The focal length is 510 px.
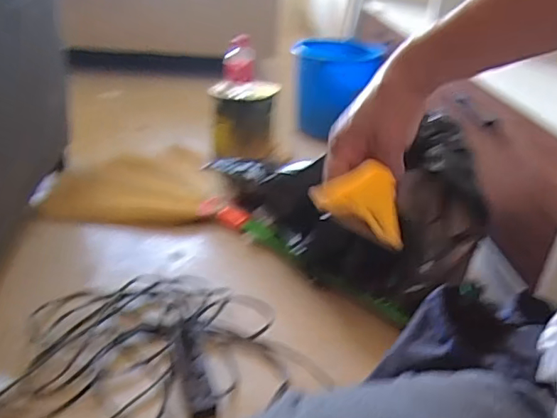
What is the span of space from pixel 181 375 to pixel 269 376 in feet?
0.403

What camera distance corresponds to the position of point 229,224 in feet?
3.381

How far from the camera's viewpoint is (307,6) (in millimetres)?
2588

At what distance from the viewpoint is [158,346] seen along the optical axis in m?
0.728

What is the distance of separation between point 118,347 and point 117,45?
164.4 cm

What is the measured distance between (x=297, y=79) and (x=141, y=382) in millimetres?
942

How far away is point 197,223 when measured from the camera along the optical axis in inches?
40.82

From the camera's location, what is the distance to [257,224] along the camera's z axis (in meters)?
1.003

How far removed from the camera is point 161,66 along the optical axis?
64.28 inches

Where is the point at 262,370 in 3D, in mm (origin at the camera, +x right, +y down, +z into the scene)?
(-23, 230, 718)

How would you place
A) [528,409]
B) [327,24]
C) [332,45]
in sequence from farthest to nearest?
[327,24], [332,45], [528,409]

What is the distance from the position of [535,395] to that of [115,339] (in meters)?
0.568

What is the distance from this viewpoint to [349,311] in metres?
0.847

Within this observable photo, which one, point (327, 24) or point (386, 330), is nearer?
point (386, 330)

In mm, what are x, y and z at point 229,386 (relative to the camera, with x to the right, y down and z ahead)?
(-65, 236, 670)

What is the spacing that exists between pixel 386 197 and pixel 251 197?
70.4 centimetres

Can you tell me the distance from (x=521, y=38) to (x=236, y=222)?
71.2 cm

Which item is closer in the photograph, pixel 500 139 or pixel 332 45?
pixel 500 139

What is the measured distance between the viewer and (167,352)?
717 mm

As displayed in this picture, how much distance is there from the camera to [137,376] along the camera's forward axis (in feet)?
2.263

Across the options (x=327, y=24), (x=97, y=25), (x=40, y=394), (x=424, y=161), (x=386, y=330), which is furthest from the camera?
(x=327, y=24)

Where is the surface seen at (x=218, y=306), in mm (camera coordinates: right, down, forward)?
(-95, 154, 796)

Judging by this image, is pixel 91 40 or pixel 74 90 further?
pixel 91 40
